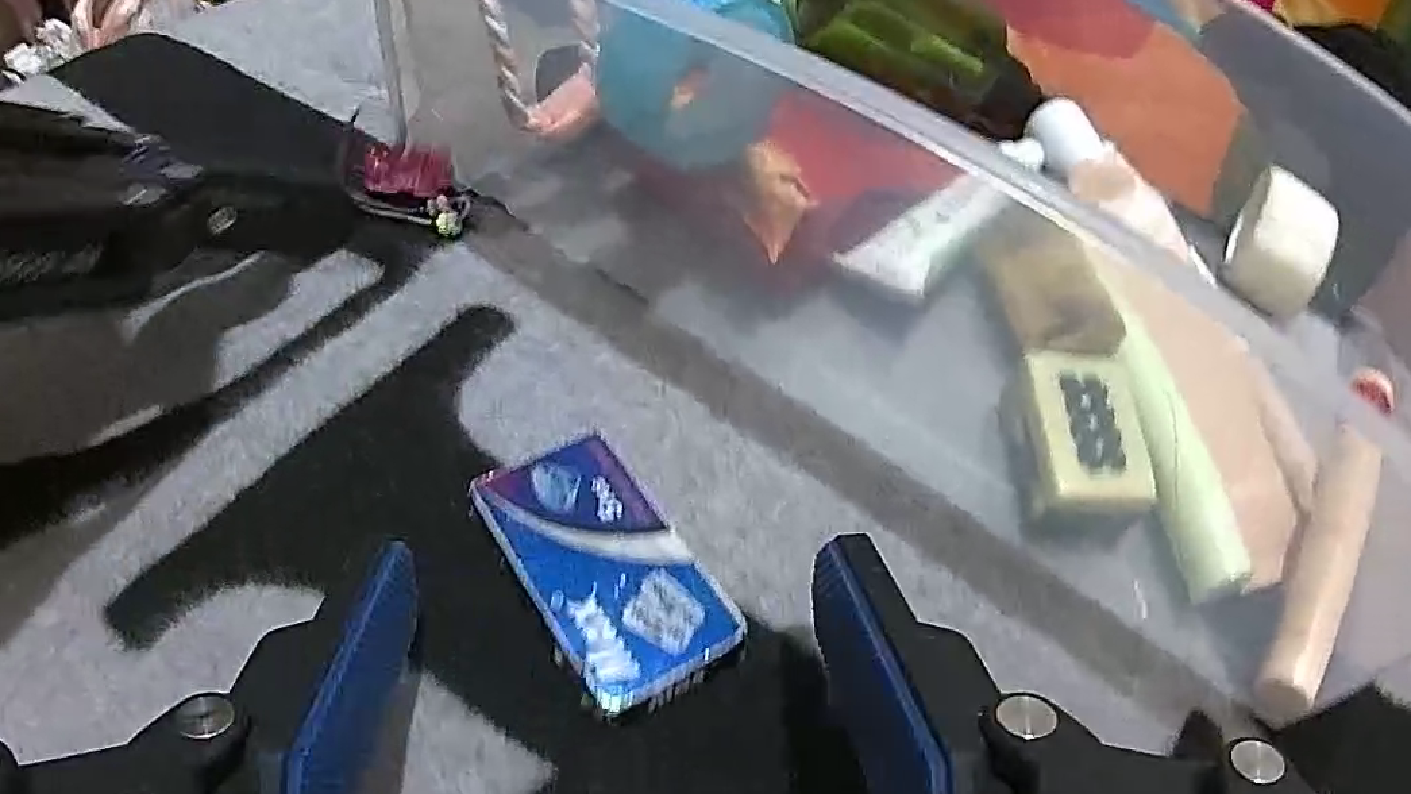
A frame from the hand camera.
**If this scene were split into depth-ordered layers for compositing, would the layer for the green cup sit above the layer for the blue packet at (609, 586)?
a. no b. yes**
a. no

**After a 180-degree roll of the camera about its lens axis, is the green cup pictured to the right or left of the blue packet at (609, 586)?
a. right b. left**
b. left

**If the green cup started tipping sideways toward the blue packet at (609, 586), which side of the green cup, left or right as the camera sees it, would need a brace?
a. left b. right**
a. left

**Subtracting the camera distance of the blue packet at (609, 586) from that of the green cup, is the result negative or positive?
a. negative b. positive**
b. positive

